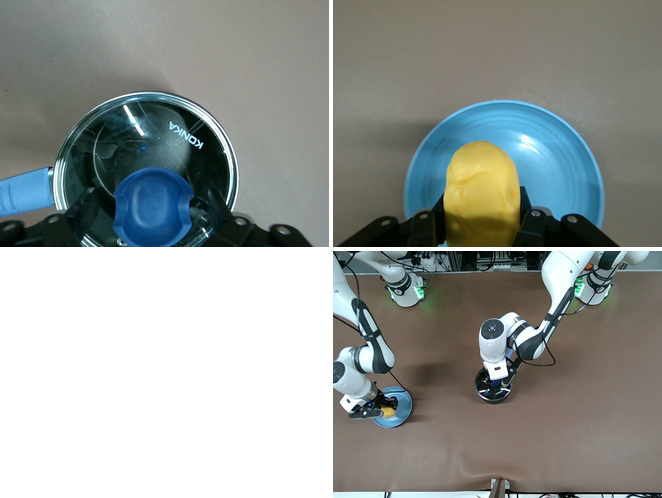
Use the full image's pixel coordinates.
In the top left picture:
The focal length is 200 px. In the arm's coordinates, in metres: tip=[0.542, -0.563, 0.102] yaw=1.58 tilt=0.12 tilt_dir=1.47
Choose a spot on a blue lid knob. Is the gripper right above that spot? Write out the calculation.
Blue lid knob: pixel (154, 206)
Going straight down, the gripper lands at: (153, 200)
Error right in the image ≈ -0.001 m
Error up in the image ≈ 0.007 m (measured parallel to the ground, though from here the point appears below the landing spot)
Image right, in the arm's axes = (cos(yaw), sin(yaw)) = (cos(1.58), sin(1.58)) = (-0.009, 1.000)
Image up, in the arm's axes = (-sin(yaw), cos(yaw)) = (-1.000, -0.009)
Move = error right × image right + error up × image up = -0.001 × (-0.009, 1.000) + 0.007 × (-1.000, -0.009) = (-0.007, -0.001) m
Target = tip + move = (0.542, -0.563) + (-0.007, -0.001) = (0.535, -0.564) m
Length of the move = √((-0.007)² + (-0.001)²) = 0.007 m
Lined up (within 0.02 m)? 0.007 < 0.02, so yes
